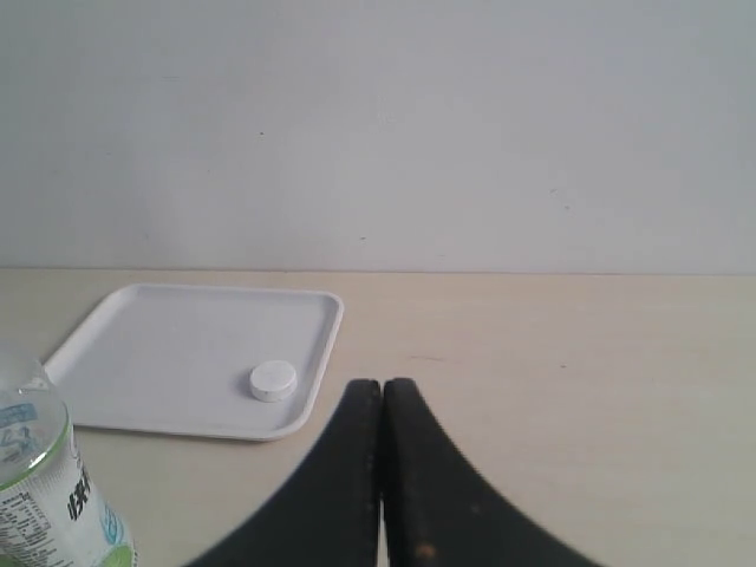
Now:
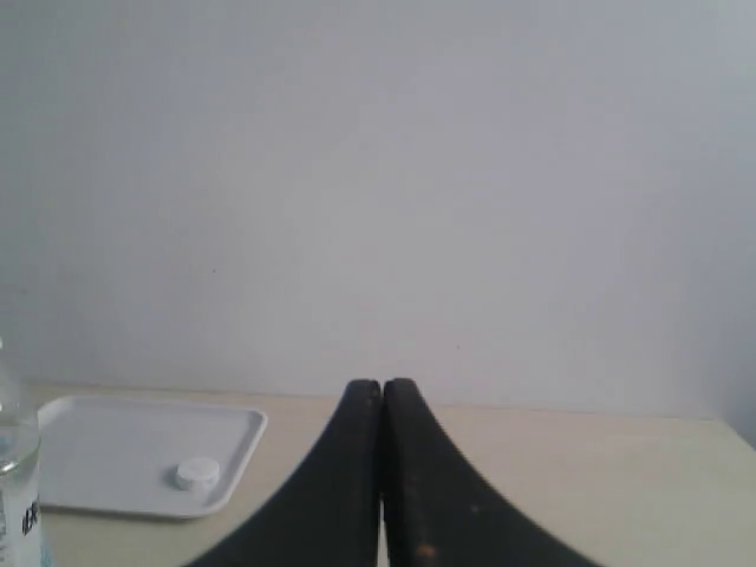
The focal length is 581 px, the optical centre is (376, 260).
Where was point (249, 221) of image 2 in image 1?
[297, 73]
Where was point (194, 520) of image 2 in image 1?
[271, 442]
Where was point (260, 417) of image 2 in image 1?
[336, 304]
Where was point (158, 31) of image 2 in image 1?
out of view
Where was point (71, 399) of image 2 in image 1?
[133, 290]
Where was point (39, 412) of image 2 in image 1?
[100, 308]
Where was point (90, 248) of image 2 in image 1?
[117, 121]
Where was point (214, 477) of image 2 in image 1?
[291, 386]
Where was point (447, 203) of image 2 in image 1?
[559, 26]
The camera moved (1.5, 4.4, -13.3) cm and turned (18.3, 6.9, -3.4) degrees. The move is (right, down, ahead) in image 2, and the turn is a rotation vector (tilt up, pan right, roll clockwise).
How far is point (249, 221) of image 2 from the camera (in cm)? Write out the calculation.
In image 1: (297, 73)
Lens distortion: small
Without the rotation = (297, 73) rotated by (-18.3, -6.9, 3.4) degrees = (235, 257)
Disparity in y = 257 - 221 = 36 px
Pixels from centre = 257 - 260 = -3 px
Depth = (focal length * move down - pixels from centre * move ahead) / disparity = (581 * 4.4 - (-3) * (-13.3)) / 36 = (2556.4 - 39.9) / 36 = 2516.5 / 36 = 69.9 cm
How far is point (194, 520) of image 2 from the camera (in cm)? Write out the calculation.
In image 1: (271, 442)
Lens distortion: small
Without the rotation = (271, 442) rotated by (-18.3, -6.9, 3.4) degrees = (151, 678)
Disparity in y = 678 - 520 = 158 px
Pixels from centre = 678 - 260 = 418 px
Depth = (focal length * move down - pixels from centre * move ahead) / disparity = (581 * 4.4 - 418 * (-13.3)) / 158 = (2556.4 - (-5559.4)) / 158 = 8115.8 / 158 = 51.4 cm
